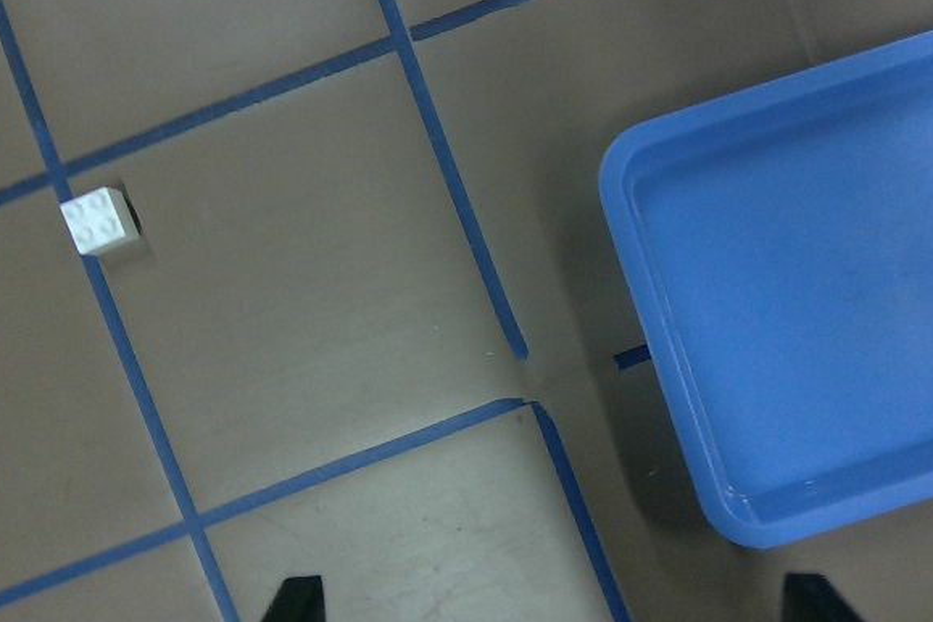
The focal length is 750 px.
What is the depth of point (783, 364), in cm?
46.9
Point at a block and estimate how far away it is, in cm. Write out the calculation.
Pixel: (99, 219)
Edges: (72, 233), (128, 209)
Apparent size = √((128 - 72)² + (233 - 209)²) = 61 px
True size ≈ 3.7 cm
Depth = focal length × true size / apparent size = 750 × 3.7 / 61 = 45.5 cm
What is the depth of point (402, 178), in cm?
47.6
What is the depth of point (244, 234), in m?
0.480
